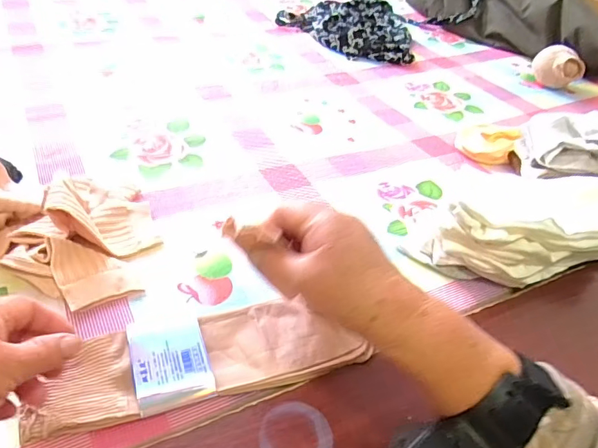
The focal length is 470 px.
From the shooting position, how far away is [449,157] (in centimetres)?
66.3

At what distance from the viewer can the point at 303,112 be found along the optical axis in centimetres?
72.6

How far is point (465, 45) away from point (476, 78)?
0.17 metres

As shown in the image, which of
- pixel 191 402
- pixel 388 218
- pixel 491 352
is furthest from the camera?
pixel 388 218

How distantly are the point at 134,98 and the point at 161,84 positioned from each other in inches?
2.44

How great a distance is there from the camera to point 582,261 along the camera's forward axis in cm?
48.4

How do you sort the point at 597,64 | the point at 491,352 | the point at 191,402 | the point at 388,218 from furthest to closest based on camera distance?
1. the point at 597,64
2. the point at 388,218
3. the point at 191,402
4. the point at 491,352

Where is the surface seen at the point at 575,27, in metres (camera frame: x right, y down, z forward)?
(0.502, -0.357, 0.871)

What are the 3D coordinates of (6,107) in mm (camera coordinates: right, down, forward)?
(-404, -161, 638)

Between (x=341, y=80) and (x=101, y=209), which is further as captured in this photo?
(x=341, y=80)

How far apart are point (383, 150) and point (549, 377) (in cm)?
43.9

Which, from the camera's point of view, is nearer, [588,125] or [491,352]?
[491,352]

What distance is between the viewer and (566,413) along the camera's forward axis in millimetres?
258

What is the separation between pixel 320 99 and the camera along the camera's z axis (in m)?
0.77

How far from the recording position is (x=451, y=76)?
2.904ft

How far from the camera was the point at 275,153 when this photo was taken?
628 mm

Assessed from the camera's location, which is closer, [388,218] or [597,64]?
[388,218]

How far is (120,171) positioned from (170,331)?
0.840 ft

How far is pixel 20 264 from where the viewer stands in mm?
410

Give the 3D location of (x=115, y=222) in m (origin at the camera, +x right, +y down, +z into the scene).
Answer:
(-0.184, -0.002, 0.469)

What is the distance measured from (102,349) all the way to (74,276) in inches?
3.38

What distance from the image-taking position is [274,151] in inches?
24.80

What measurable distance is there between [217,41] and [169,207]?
0.53 m
